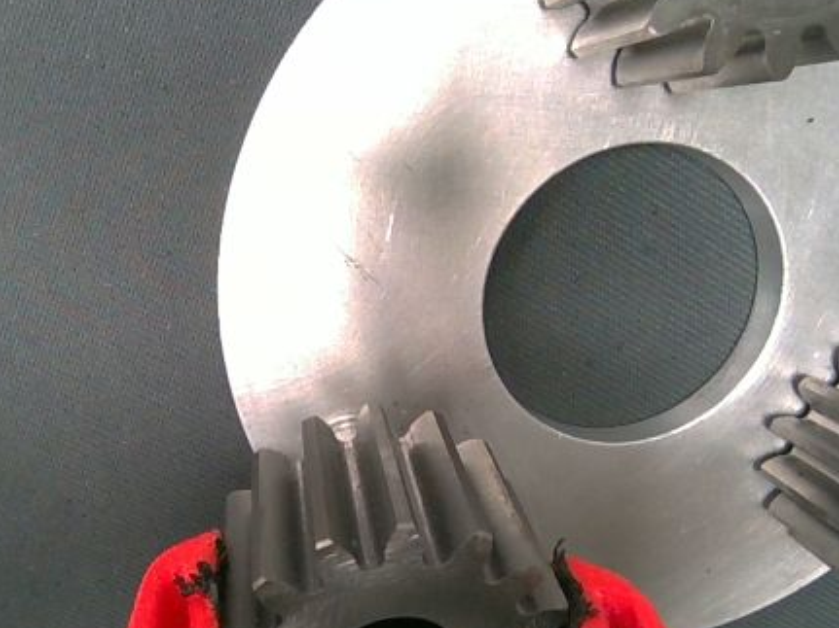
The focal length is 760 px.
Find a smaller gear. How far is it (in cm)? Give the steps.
Position in the image: (390, 586)
Edges: (223, 626), (540, 551)
Apparent size = √((540 − 223)² + (626 − 551)²) = 326 px
True size ≈ 3.6 cm
Depth = focal length × true size ÷ apparent size = 760 × 3.6 ÷ 326 = 8.4 cm
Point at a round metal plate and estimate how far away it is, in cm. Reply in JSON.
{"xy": [429, 100], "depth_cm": 11.8}
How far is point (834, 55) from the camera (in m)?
0.092
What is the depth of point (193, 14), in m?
0.119
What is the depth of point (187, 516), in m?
0.146
